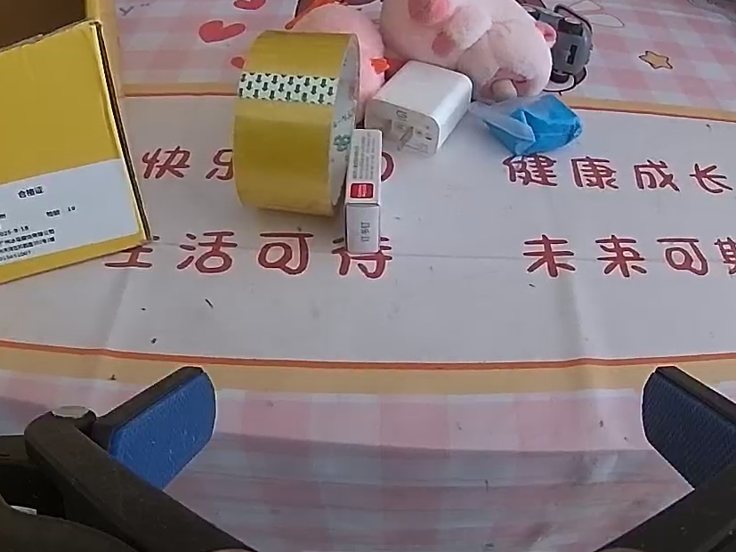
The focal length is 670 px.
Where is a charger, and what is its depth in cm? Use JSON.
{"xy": [418, 108], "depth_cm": 34.3}
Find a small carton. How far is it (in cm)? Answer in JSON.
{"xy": [364, 190], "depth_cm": 28.7}
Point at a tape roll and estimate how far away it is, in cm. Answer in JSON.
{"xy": [294, 123], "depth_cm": 26.3}
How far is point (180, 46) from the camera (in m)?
0.42
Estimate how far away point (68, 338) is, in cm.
24.9
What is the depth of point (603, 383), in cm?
26.0
